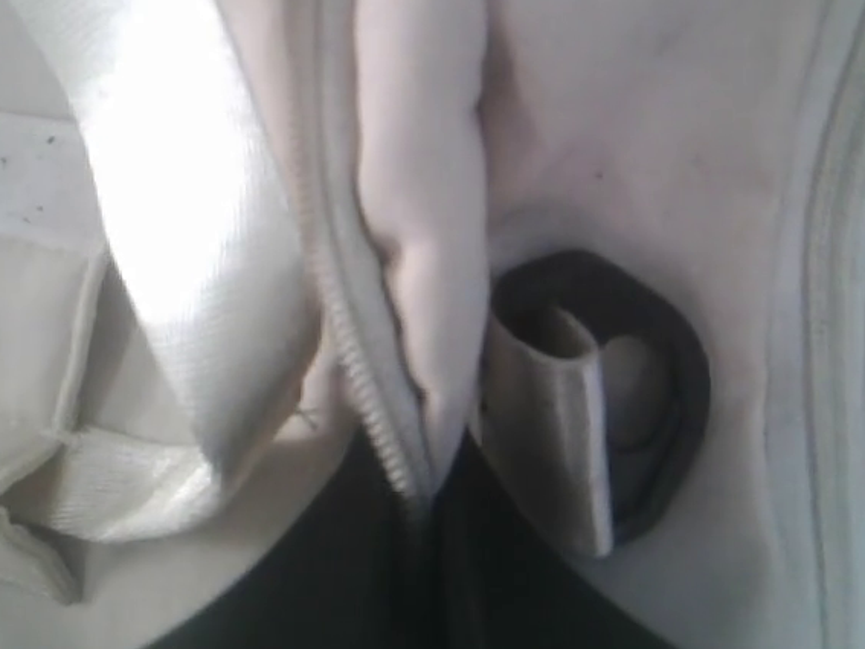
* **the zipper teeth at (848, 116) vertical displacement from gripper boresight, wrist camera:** Up: 5.2 centimeters.
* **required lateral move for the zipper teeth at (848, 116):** Right.
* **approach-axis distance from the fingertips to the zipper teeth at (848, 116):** 2.8 centimeters.
